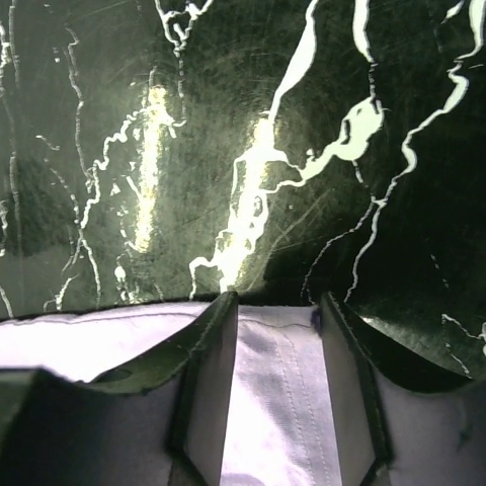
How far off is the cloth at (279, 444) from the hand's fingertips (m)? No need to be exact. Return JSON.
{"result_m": 0.08}
